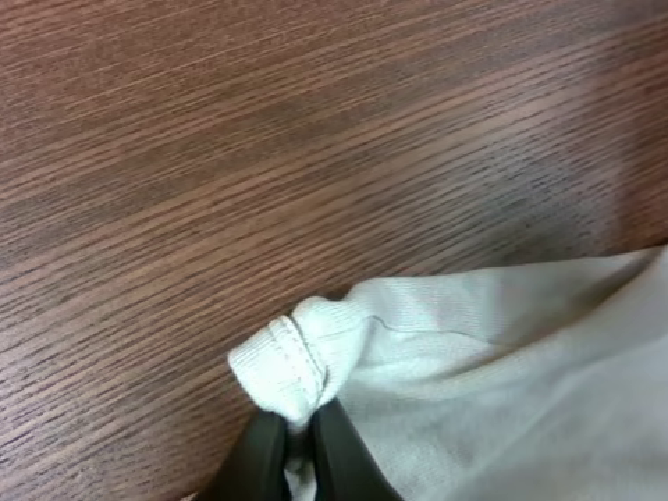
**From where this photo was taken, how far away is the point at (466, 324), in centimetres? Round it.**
The depth is 13 cm.

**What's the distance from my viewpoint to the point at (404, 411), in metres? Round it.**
I'd estimate 0.12 m.

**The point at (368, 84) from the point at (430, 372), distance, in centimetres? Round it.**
Roughly 8 cm.

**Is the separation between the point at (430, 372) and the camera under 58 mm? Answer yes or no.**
No.

